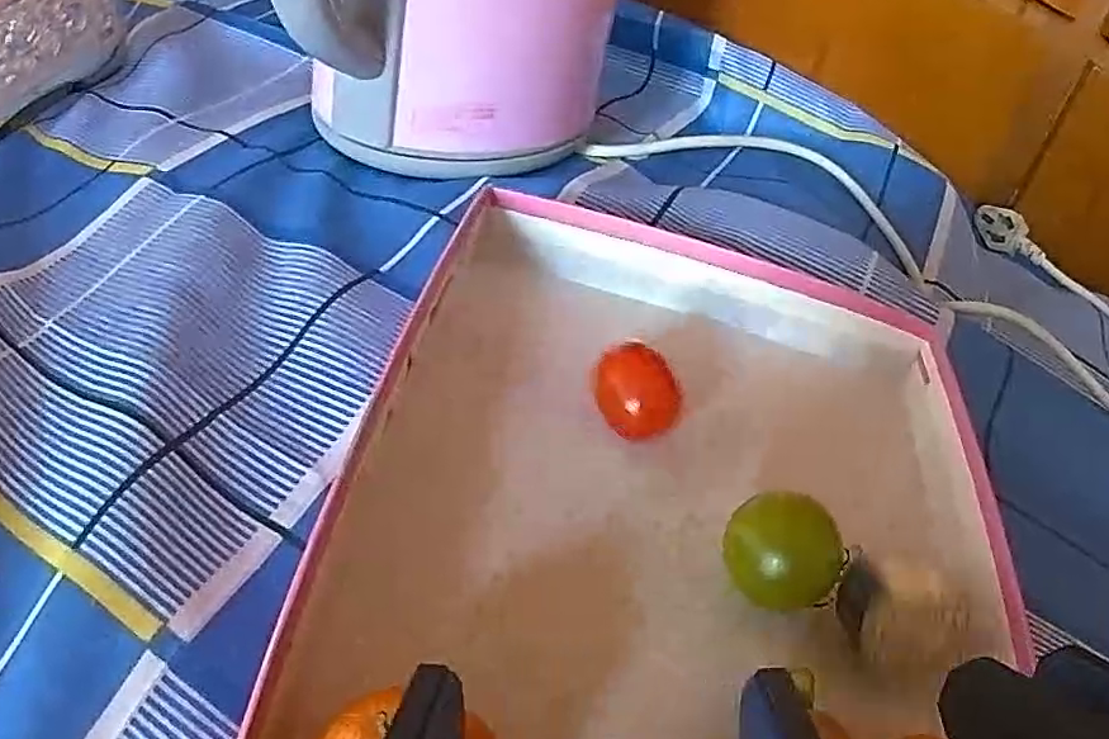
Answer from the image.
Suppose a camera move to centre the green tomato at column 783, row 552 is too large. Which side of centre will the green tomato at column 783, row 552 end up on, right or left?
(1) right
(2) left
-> 2
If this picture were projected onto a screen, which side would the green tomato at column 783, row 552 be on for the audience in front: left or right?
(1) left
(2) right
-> 2
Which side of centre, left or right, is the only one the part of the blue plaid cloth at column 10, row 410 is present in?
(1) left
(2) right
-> 1
